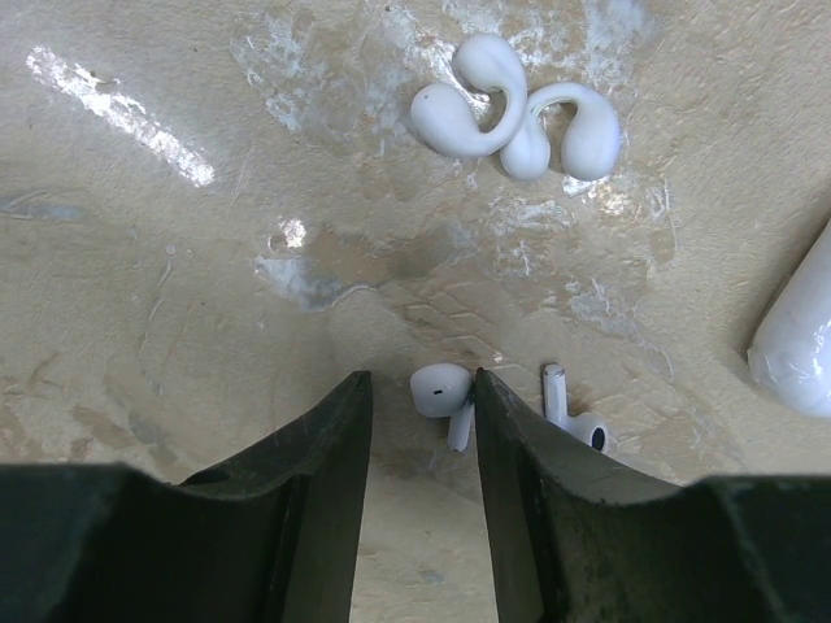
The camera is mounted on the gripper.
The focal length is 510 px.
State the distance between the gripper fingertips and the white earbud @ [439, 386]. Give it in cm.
0.6 cm
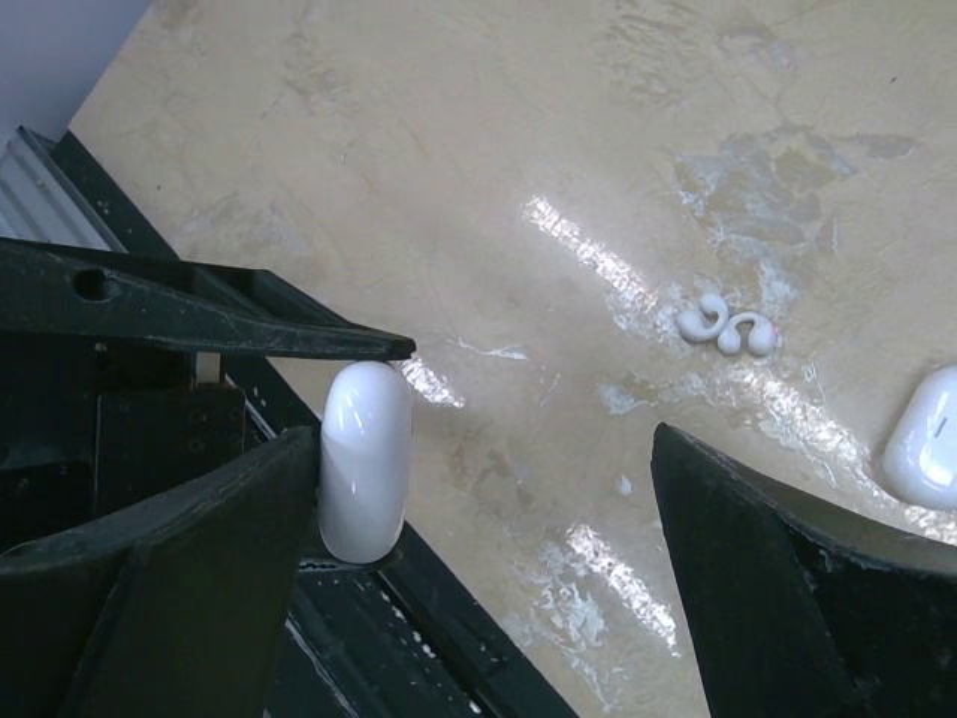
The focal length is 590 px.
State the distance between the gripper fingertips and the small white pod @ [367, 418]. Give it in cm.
3.0 cm
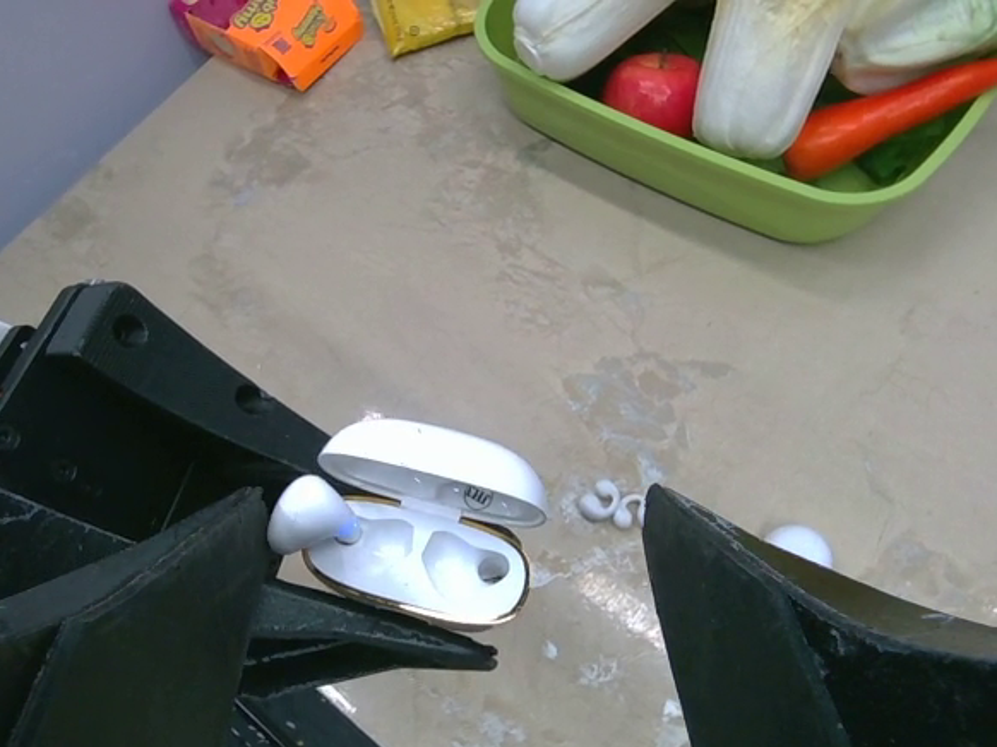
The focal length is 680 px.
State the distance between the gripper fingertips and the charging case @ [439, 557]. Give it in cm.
1.6 cm
